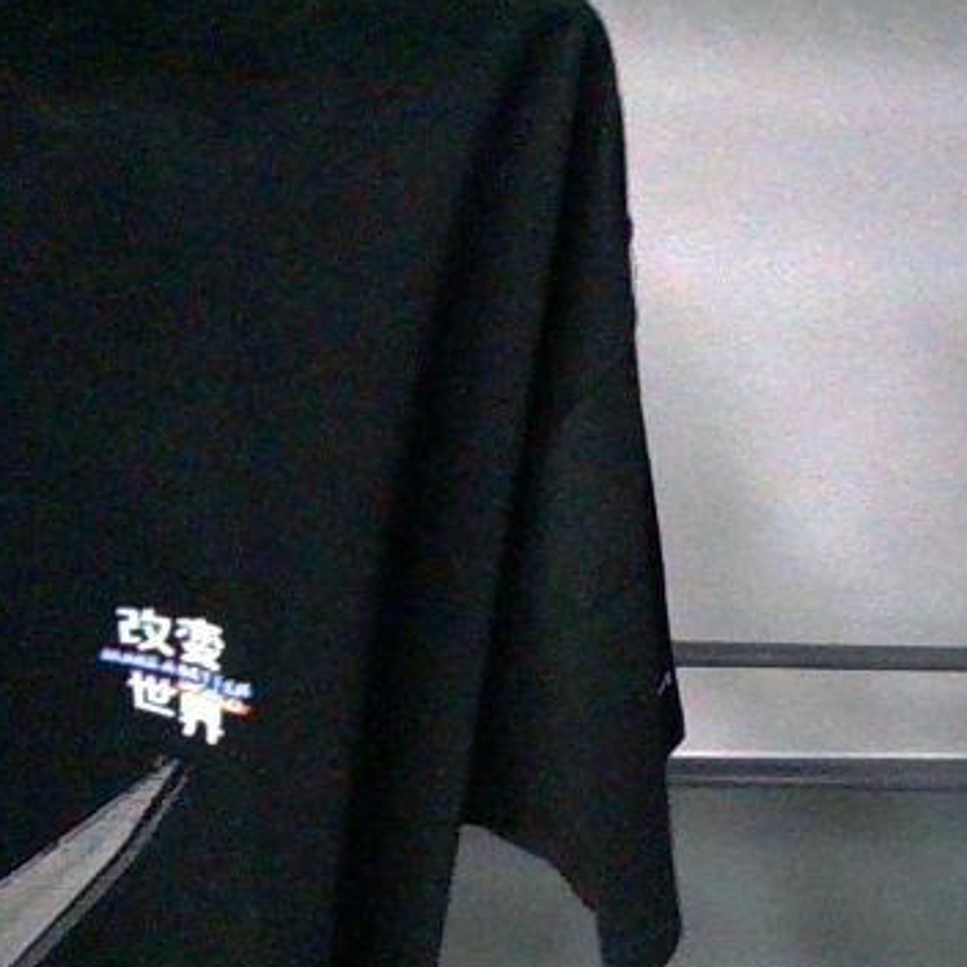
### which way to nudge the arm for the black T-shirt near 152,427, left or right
left

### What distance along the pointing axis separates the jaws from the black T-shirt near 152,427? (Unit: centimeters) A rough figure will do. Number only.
19

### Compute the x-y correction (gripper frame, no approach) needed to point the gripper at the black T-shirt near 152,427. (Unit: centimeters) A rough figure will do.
left: 11 and down: 4

